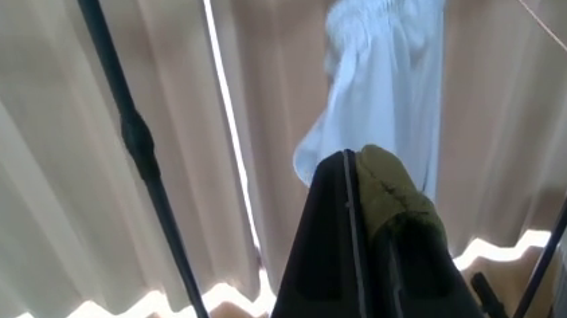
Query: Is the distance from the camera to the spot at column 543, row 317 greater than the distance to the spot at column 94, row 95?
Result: yep
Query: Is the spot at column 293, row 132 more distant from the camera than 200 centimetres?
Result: nope
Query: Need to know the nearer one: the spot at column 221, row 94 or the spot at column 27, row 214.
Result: the spot at column 221, row 94
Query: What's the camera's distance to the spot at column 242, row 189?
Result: 99.8 centimetres
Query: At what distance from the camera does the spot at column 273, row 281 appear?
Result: 119.3 centimetres
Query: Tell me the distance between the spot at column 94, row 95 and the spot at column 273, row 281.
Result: 66.3 centimetres
